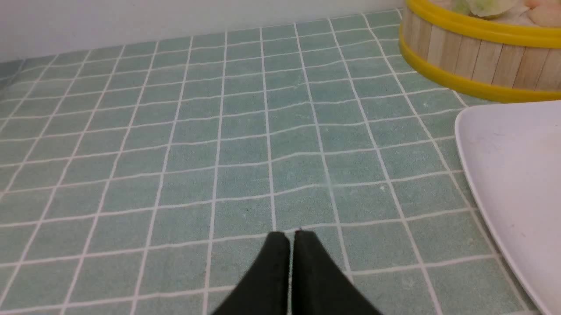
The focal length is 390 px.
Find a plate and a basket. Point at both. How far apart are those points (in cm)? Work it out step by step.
Plate: at (507, 132), depth ≈ 32.9 cm
Basket: at (491, 59), depth ≈ 35.3 cm
Gap across the image ≈ 6.7 cm
Depth gap = 35.3 - 32.9 = 2.4 cm
Distance = sqrt(gap across the image^2 + depth gap^2) = sqrt(6.7^2 + 2.4^2) = 7.1 cm
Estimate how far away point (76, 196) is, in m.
0.337
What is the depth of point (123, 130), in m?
0.403
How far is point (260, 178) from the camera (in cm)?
33.2
